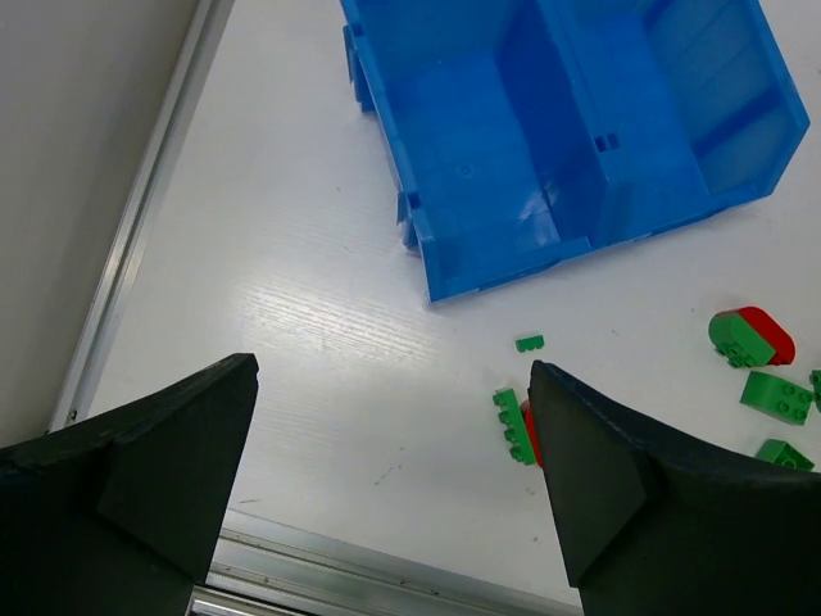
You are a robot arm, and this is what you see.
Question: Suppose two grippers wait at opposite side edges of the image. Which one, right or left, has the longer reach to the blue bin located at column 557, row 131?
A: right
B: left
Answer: B

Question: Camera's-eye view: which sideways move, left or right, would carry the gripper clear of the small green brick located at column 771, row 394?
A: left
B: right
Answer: A

